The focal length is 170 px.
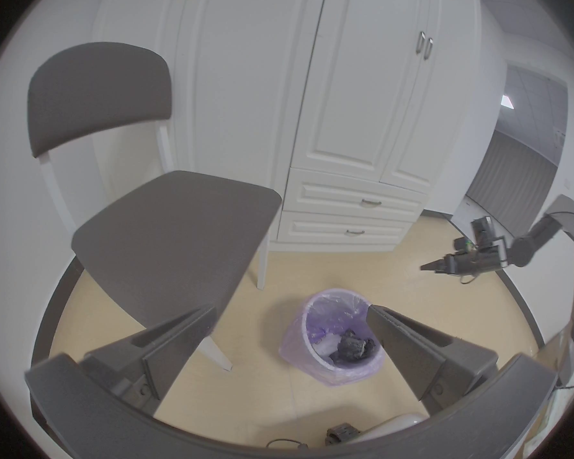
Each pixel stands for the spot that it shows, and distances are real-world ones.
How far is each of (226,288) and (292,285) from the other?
558 millimetres

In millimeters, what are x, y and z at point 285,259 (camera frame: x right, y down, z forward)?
(-6, 153, 834)

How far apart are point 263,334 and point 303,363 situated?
25.5 cm

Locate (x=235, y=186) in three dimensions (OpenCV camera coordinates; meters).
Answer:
(-0.131, -0.111, 0.408)

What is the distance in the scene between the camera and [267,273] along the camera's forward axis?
75.4 cm

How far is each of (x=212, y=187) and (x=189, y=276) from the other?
0.260 meters

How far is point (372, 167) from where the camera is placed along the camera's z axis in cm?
60.7

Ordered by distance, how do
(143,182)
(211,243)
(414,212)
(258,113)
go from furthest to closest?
(414,212), (143,182), (258,113), (211,243)

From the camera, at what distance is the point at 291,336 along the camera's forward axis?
0.370 meters

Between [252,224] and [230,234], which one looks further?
[252,224]

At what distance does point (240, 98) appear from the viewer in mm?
406

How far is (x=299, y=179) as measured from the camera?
23.94 inches

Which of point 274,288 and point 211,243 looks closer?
point 211,243

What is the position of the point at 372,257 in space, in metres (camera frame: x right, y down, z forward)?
(0.519, 0.173, 0.941)

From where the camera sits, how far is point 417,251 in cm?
106.7

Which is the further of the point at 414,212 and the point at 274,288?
the point at 414,212

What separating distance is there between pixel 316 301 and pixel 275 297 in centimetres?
28.5

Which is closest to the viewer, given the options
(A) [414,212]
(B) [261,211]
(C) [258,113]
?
(B) [261,211]

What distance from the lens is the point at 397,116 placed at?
1.556 ft

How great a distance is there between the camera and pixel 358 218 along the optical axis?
0.770 m

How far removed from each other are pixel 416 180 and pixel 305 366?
2.893 feet

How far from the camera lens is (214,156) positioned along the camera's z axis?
1.672ft

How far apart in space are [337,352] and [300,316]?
16.6 centimetres
